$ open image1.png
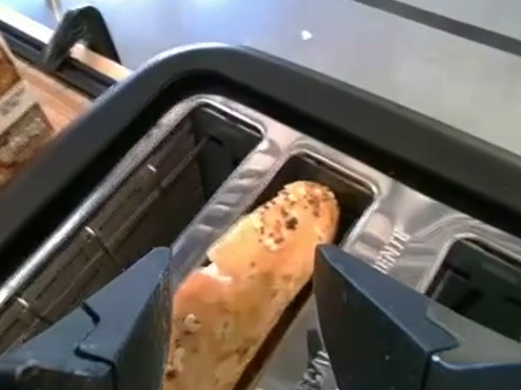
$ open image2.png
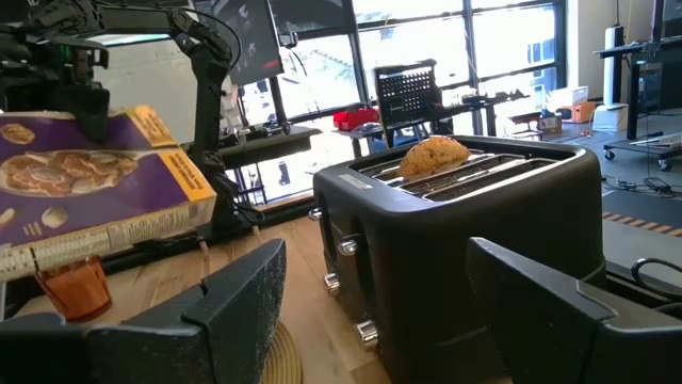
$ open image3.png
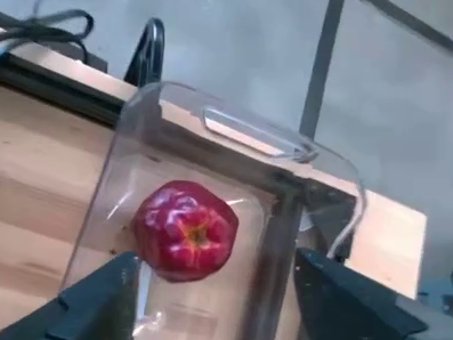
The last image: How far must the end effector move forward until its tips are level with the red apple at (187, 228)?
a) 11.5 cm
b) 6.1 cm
a
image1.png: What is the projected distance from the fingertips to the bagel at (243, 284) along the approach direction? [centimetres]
0.6 cm
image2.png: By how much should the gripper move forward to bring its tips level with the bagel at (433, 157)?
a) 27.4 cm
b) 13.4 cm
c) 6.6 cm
a
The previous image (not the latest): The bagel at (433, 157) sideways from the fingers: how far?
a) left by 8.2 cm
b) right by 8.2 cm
b
